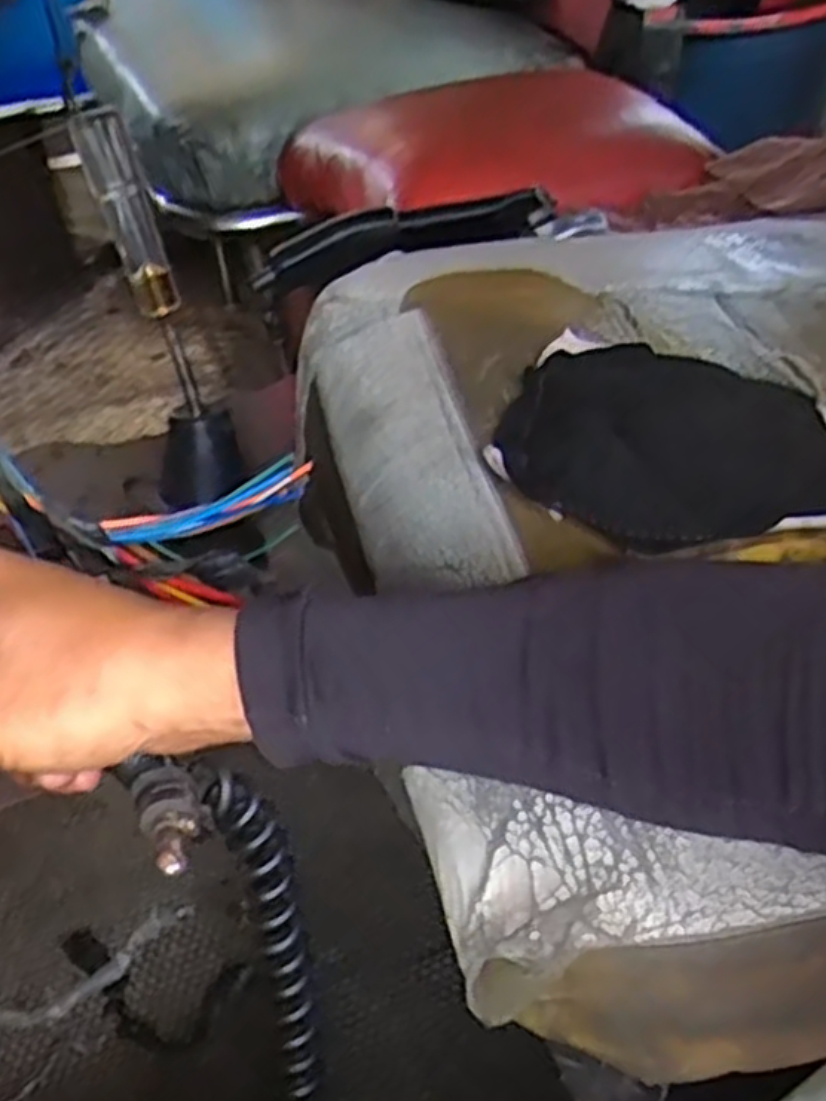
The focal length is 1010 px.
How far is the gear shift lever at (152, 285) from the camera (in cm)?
83.6
